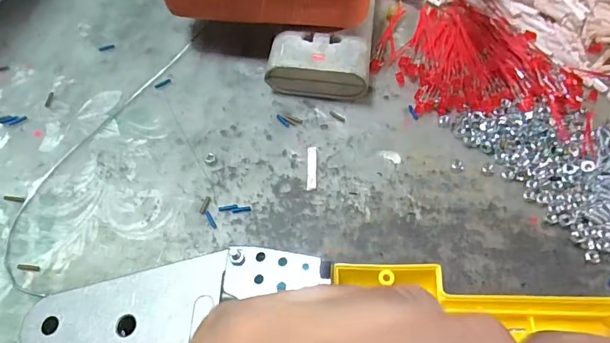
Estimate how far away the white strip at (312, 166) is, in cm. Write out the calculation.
Endpoints: (312, 146), (311, 190)
Real span: about 2.6 cm
Apparent span = sqrt((312 - 311)^2 + (190 - 146)^2) = 44 px
Focal length: about 430 px
Depth = focal length * real span / apparent span = 430 * 2.6 / 44 = 25.4 cm
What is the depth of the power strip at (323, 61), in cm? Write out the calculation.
Endpoints: (267, 59), (369, 70)
Real span: about 6.4 cm
Apparent span = sqrt((369 - 267)^2 + (70 - 59)^2) = 103 px
Depth = focal length * real span / apparent span = 430 * 6.4 / 103 = 26.7 cm
